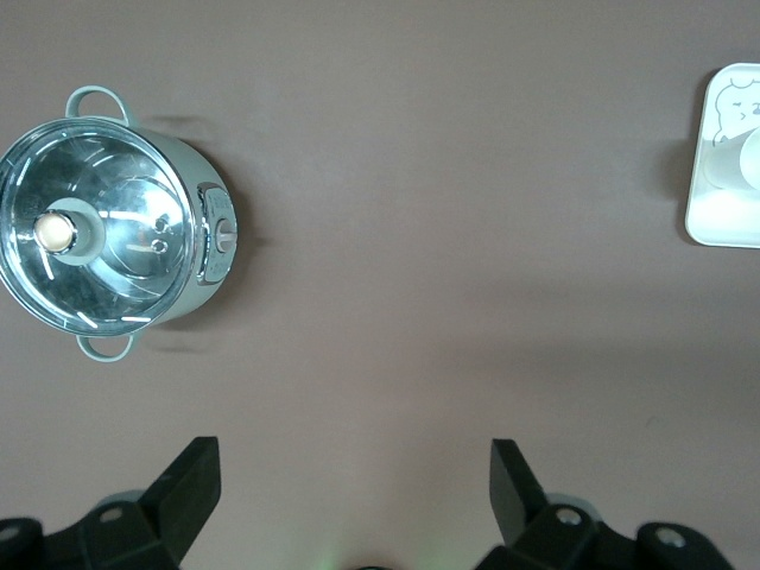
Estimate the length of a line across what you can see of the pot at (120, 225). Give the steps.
Physical size ~ 26.3 cm
Edges: (24, 307), (186, 145)
Size in the image = sqrt((186 - 24)**2 + (307 - 145)**2) = 229 px
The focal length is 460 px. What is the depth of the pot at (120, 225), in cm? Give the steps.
Distance = focal length * physical size / size in the image = 460 * 26.3 / 229 = 52.8 cm
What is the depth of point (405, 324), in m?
0.638
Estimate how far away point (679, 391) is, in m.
0.630
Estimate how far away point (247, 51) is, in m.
0.595
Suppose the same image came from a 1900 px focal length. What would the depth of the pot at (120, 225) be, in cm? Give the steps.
Distance = focal length * physical size / size in the image = 1900 * 26.3 / 229 = 218.2 cm
